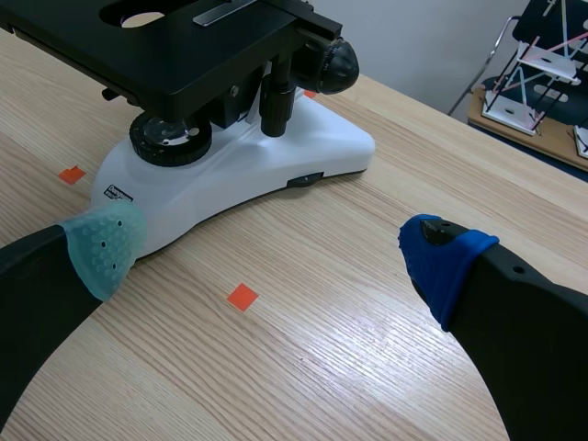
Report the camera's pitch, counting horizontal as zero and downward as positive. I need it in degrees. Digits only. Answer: 54
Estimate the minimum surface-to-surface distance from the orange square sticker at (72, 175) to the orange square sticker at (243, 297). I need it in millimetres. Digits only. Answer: 197
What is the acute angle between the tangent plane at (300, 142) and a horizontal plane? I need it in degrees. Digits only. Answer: 19
